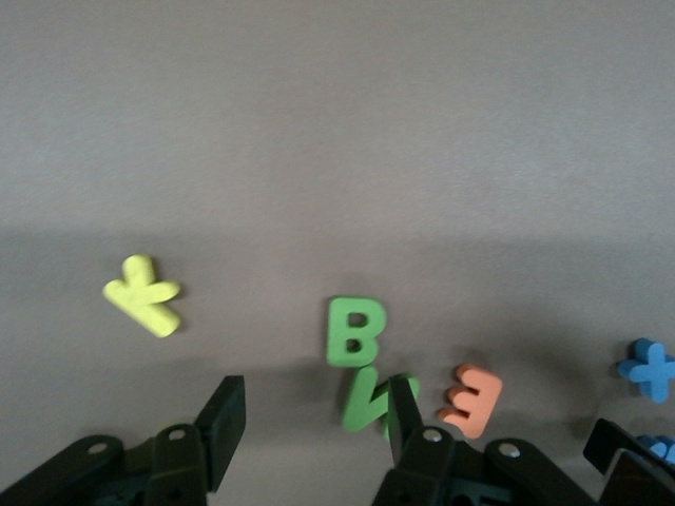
What depth would a depth sensor at the camera report for the yellow letter near (142, 295) in inches? The distance between the lens and the yellow letter near (142, 295) is 6.8 inches.
Kindly provide the distance between the yellow letter near (142, 295) and the spot at pixel (181, 131). (in inches) A straight line from the yellow letter near (142, 295) to the spot at pixel (181, 131) would be 2.8 inches long.
Depth of the spot at pixel (610, 116) from the viewer in inches? The range from the camera to the spot at pixel (610, 116) is 7.3 inches.
Quick one: depth of the spot at pixel (181, 131) in inches? Along the camera's viewing axis, the spot at pixel (181, 131) is 6.9 inches out.
